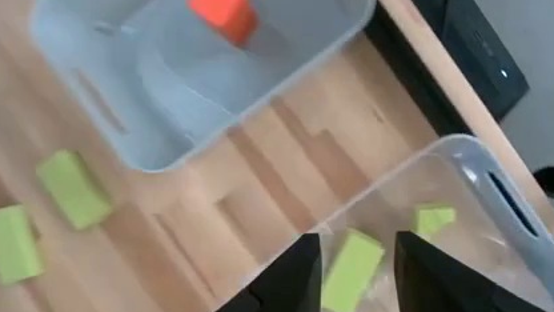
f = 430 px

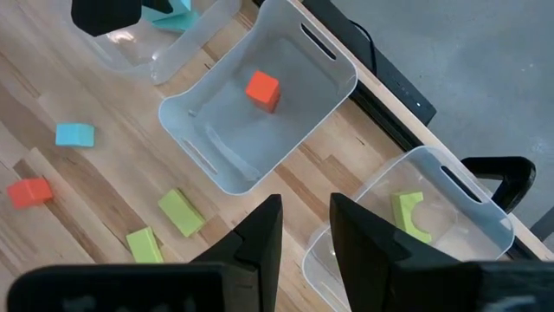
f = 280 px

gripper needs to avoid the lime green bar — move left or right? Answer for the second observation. left
